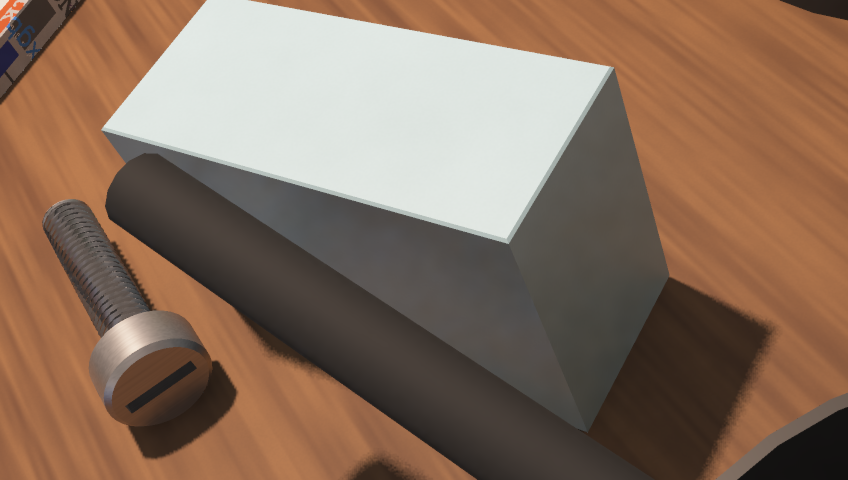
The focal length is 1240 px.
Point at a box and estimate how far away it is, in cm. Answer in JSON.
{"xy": [425, 180], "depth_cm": 32.6}
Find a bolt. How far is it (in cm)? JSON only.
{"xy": [136, 341], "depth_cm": 40.5}
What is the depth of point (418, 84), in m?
0.349
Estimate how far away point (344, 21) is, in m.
0.376
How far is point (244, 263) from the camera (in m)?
0.301
